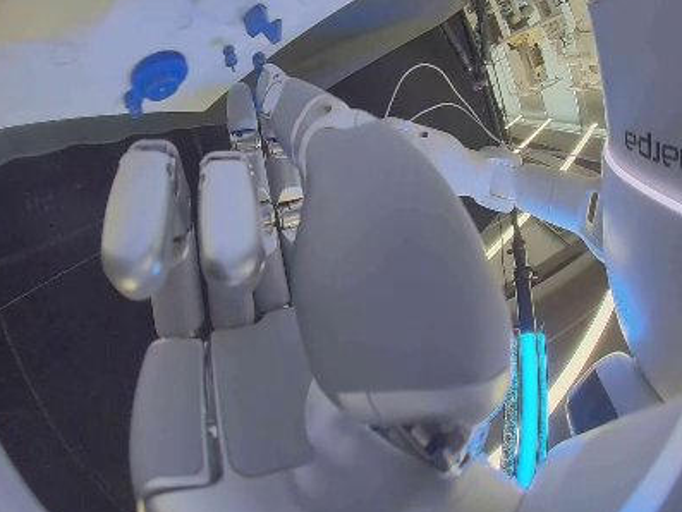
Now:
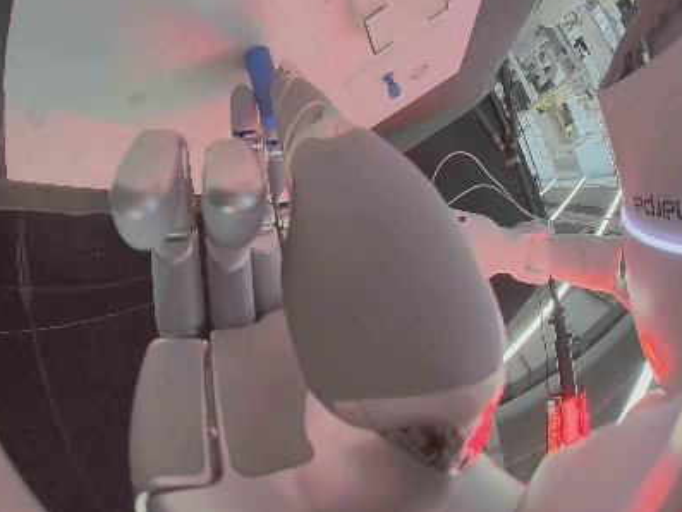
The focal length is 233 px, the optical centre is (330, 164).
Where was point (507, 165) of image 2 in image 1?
[475, 89]
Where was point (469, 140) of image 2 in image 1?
[436, 53]
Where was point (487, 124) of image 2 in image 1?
[455, 43]
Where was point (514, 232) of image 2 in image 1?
[480, 156]
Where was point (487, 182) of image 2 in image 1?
[453, 101]
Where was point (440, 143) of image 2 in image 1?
[404, 57]
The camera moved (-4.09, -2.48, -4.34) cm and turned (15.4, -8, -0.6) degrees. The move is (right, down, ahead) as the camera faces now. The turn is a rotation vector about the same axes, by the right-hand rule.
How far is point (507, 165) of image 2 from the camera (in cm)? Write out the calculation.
Same point in image 1: (475, 89)
Lens distortion: too large to triangulate
Depth by eye: about 64.4 cm
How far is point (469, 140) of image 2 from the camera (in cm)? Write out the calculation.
Same point in image 1: (436, 53)
Lens distortion: too large to triangulate
Depth by eye: about 70.4 cm
